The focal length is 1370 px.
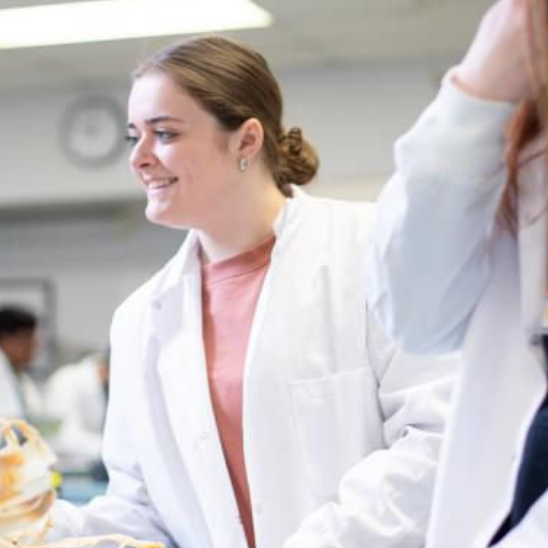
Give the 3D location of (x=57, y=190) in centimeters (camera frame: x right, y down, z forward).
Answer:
(-116, -45, 731)

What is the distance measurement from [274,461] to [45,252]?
7397 mm

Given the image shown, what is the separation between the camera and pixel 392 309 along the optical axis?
138cm

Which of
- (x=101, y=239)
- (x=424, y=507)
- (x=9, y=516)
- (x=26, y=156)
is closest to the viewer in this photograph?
(x=9, y=516)

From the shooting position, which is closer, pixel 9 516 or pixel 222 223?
pixel 9 516

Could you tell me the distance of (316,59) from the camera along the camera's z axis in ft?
22.1

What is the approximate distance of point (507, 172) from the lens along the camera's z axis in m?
1.31

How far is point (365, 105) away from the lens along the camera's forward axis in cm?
694

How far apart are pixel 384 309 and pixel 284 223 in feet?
2.86

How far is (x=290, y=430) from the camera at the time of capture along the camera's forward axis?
207 centimetres

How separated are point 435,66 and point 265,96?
4562mm

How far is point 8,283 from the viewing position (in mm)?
9327

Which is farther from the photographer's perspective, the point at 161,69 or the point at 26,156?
the point at 26,156

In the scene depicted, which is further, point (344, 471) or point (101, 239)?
point (101, 239)

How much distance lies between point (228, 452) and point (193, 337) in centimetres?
20

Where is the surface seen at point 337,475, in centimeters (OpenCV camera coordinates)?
(10, 30, 207)

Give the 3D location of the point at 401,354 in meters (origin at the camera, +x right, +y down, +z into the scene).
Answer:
(0.19, 0.12, 2.07)

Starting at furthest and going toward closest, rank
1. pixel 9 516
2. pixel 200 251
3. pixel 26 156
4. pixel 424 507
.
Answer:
pixel 26 156 → pixel 200 251 → pixel 424 507 → pixel 9 516

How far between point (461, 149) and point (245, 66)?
3.76 ft

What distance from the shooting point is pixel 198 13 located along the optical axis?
5858 mm

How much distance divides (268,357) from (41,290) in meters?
7.31

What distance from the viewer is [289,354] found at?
2.11 m

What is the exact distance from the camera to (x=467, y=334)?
1.40 m
